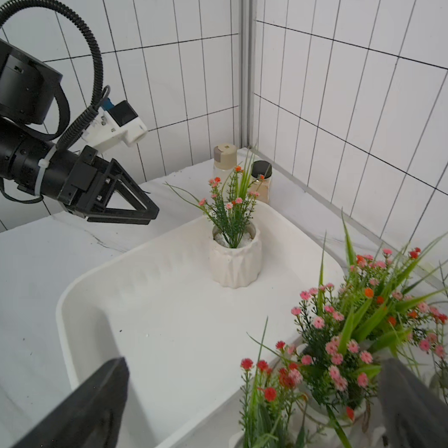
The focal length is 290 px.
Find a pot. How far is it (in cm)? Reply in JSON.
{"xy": [234, 262], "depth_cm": 44.4}
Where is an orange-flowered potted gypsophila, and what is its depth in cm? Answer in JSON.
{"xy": [228, 206], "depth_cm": 43.1}
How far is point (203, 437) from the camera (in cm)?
32.9
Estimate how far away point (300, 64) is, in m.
0.615
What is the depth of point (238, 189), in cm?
43.9
